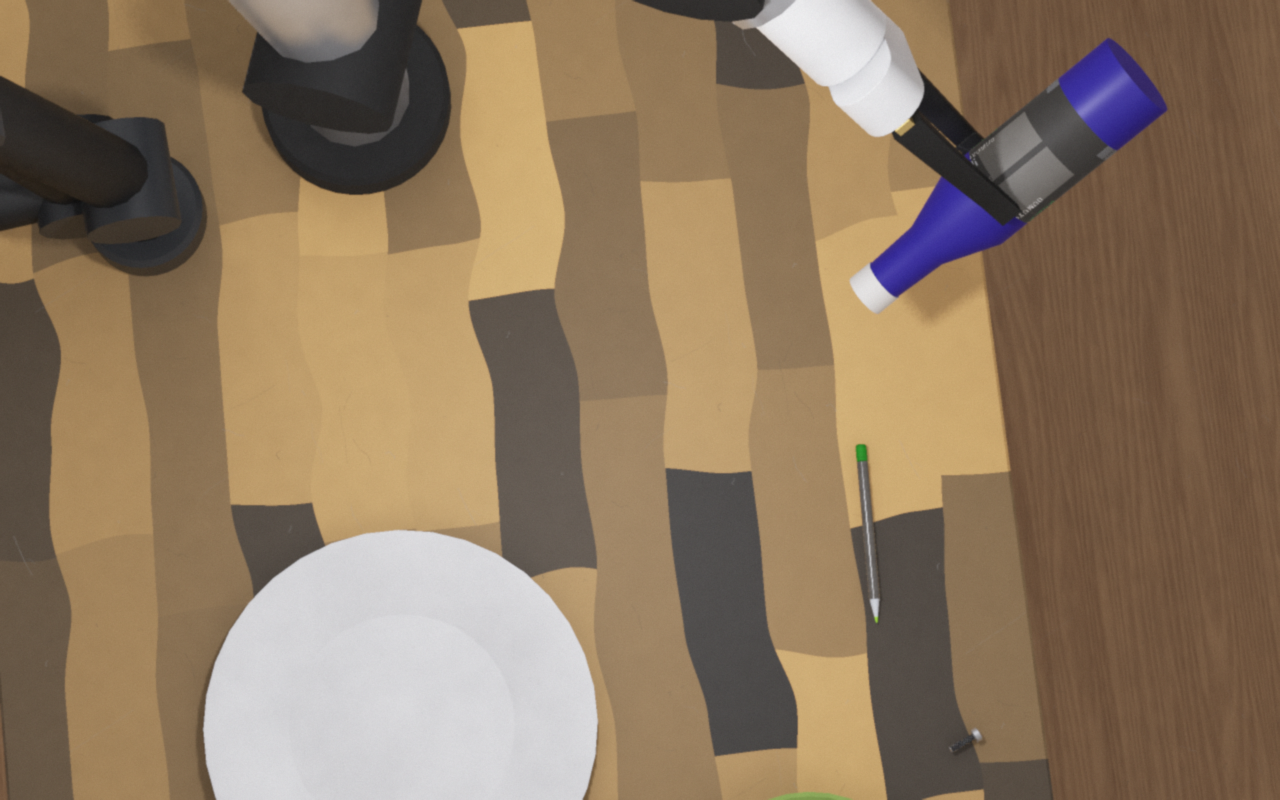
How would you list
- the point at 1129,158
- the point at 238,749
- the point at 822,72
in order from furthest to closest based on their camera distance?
the point at 1129,158 > the point at 238,749 > the point at 822,72

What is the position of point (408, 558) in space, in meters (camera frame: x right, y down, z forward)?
(-0.156, 0.107, 2.386)

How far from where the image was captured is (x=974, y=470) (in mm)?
2412

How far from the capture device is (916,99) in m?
2.188

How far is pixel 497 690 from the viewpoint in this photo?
2.380m

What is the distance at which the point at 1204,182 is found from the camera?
322.9 cm

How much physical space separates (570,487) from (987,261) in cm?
90.3

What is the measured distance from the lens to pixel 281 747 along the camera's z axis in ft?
7.779

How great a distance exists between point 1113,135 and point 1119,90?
0.102 ft

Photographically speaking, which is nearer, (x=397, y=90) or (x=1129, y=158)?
(x=397, y=90)

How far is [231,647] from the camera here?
7.782 ft

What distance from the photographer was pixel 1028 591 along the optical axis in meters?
3.161

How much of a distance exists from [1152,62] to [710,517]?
1021 mm

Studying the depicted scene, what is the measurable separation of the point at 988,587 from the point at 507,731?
34.0cm

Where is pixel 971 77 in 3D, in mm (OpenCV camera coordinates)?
(305, -296, 3246)

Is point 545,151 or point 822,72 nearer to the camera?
point 822,72

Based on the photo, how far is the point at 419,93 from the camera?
242.3cm
